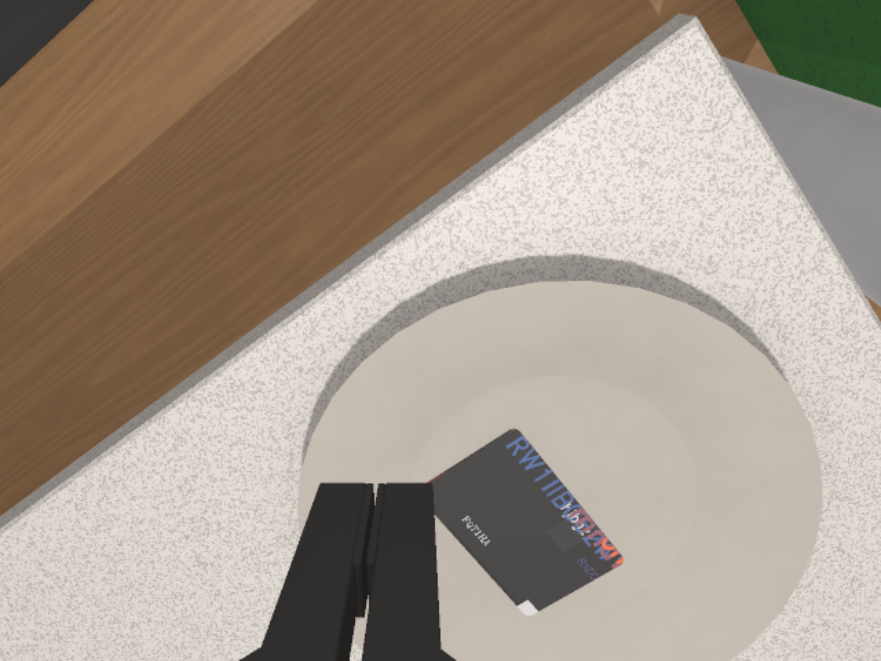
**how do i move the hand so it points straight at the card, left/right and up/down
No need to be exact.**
2 inches right and 6 inches down, roughly.

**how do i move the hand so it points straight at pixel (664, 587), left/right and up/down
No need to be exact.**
4 inches right and 7 inches down, roughly.

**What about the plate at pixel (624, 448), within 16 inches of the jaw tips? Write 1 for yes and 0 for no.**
1

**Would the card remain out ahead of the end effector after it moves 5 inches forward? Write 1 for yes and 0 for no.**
1

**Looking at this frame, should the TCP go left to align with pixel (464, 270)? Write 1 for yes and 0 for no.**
0

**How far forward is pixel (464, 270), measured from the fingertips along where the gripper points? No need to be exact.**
8 inches ahead.

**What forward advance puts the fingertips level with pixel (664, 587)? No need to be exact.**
8 inches.

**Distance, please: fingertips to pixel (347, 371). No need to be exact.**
The fingertips are 9 inches from pixel (347, 371).

